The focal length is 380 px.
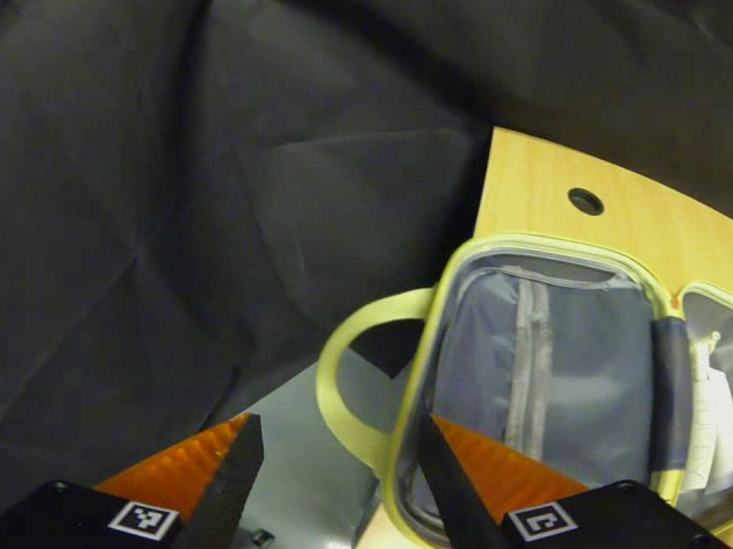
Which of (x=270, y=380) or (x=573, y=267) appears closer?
(x=573, y=267)

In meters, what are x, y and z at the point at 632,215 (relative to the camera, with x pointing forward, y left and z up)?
(0.429, -0.384, 0.094)

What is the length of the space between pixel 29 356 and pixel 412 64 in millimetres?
660

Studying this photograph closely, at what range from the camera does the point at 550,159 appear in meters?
0.488

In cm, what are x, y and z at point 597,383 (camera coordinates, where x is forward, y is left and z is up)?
(23.5, -17.9, -9.4)

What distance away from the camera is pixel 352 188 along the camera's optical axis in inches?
22.28

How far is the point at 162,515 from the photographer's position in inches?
2.27

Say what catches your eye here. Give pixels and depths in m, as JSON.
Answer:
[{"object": "suitcase", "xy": [584, 381], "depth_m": 0.237}, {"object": "tabletop", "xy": [527, 183], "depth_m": 0.448}]

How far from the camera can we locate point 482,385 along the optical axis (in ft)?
0.777

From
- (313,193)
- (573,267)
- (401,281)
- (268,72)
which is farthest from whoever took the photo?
(401,281)

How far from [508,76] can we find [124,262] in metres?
0.578

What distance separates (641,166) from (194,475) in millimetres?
666

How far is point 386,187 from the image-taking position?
584 millimetres

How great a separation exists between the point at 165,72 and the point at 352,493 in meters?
1.110

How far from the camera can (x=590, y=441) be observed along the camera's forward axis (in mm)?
207

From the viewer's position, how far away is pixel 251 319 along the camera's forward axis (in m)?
0.734

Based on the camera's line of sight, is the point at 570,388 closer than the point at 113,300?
Yes

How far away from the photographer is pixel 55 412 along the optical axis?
1.225ft
